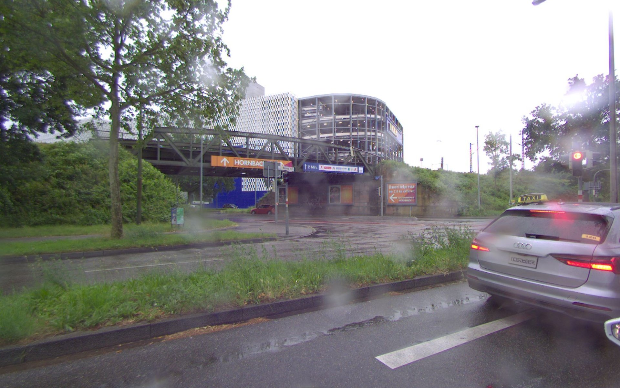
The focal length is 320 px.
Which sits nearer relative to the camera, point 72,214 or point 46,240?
point 46,240

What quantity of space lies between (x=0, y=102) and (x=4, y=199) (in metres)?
6.12

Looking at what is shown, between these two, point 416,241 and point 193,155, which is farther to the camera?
point 193,155

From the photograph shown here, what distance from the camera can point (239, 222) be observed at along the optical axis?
21.3 m

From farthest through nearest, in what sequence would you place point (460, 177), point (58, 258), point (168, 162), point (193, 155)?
point (460, 177) > point (193, 155) > point (168, 162) > point (58, 258)

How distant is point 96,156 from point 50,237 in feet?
50.9

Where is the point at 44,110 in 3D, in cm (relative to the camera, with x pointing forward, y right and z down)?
(1665, -1405, -434)

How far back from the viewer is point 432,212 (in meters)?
39.0

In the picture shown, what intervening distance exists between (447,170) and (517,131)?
2020cm

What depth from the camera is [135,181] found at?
19644 mm

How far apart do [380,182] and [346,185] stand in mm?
4644

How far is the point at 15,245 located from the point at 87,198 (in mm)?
12102

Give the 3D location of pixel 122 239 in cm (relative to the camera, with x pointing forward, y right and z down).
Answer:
(1091, -650, 142)

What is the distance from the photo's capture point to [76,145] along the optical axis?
25463 millimetres

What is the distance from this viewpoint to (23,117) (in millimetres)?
14278

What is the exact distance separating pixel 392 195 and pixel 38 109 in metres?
35.1

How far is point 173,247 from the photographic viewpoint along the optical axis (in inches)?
437

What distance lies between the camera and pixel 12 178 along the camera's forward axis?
17.8 meters

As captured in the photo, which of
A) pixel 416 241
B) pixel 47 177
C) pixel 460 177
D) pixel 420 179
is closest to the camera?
pixel 416 241

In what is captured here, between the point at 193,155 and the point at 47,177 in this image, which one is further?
the point at 193,155

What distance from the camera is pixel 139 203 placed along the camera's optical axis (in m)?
22.0

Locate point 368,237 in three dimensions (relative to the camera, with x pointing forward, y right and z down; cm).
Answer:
(1348, 239, 166)

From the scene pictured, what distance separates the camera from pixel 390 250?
638cm
